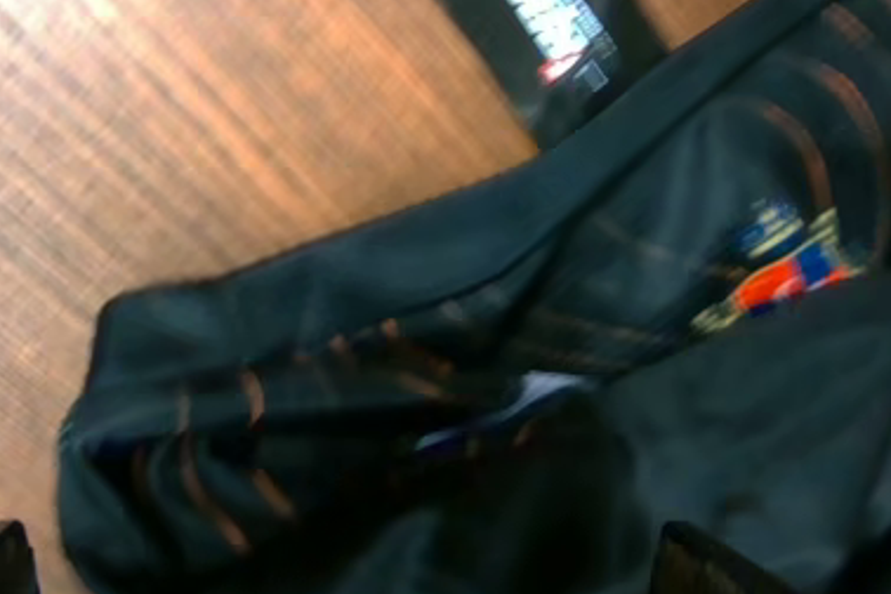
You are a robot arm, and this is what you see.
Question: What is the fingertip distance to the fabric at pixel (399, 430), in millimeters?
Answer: 44 millimeters, roughly.

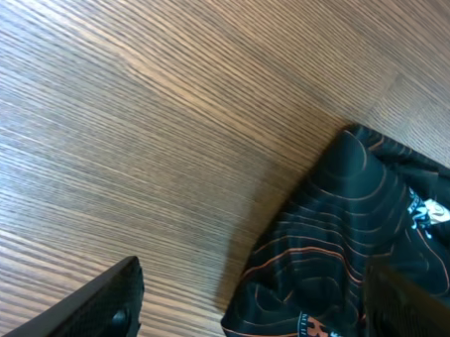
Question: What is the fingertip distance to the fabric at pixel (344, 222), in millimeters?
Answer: 148 millimeters, roughly.

